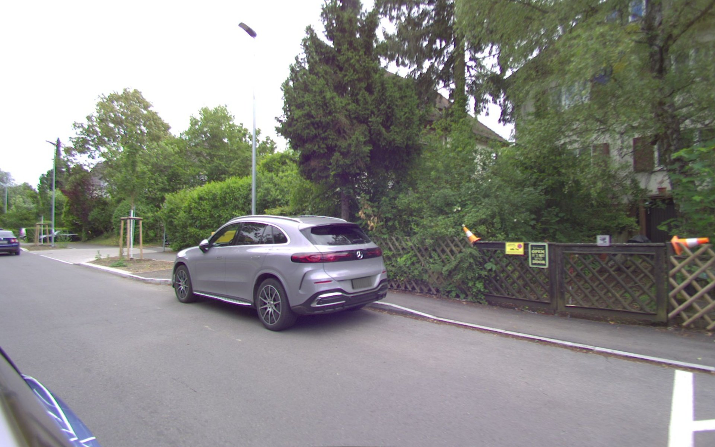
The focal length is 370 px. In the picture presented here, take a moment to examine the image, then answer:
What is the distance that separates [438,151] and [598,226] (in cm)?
594

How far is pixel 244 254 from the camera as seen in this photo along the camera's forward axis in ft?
18.9

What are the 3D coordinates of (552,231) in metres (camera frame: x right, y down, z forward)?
(5.32, 0.24, 9.83)

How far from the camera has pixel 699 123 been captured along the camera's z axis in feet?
27.1

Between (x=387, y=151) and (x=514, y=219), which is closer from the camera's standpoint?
(x=514, y=219)

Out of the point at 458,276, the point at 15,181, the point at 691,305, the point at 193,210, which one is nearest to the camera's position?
the point at 691,305

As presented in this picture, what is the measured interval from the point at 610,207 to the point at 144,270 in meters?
15.4

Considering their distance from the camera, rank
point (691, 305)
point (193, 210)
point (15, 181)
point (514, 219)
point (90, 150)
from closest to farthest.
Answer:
point (691, 305), point (514, 219), point (193, 210), point (90, 150), point (15, 181)

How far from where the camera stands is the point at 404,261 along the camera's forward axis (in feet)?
24.5

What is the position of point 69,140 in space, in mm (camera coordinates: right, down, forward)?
(-27047, -7598, 35574)

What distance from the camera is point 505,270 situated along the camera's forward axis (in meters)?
6.55

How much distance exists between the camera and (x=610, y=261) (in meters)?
5.43

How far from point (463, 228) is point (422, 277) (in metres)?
1.27

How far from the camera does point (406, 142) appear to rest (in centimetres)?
829

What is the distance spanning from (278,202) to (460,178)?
8984mm

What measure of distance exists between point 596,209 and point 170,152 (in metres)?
31.7

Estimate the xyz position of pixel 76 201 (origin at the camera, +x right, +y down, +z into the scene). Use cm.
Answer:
(-2675, -193, 3610)

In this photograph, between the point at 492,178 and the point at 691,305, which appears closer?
the point at 691,305

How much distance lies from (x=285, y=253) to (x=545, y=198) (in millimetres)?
5830

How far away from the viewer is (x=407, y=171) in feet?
30.2

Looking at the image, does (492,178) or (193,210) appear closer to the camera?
(492,178)

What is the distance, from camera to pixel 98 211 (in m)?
35.3

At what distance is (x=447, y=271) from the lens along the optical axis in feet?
22.8
